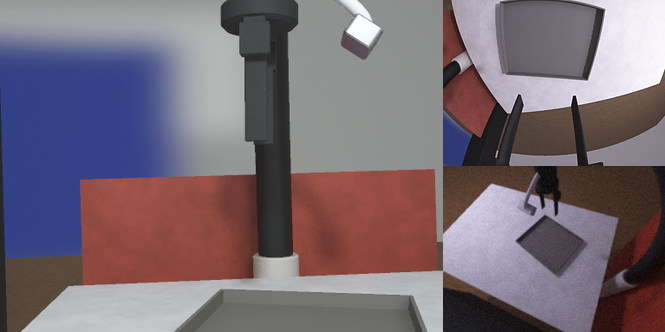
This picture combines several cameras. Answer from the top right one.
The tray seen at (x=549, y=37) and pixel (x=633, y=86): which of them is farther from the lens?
Pixel (x=633, y=86) is the more distant one.
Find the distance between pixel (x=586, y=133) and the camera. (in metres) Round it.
2.07 metres or so.
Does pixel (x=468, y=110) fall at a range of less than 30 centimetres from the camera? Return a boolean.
False
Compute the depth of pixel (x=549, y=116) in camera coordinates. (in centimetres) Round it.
Roughly 158 centimetres.
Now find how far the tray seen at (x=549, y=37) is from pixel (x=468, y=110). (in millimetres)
Roughly 554 millimetres in a straight line.
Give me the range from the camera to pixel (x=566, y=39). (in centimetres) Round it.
The camera is 29 centimetres from pixel (x=566, y=39).
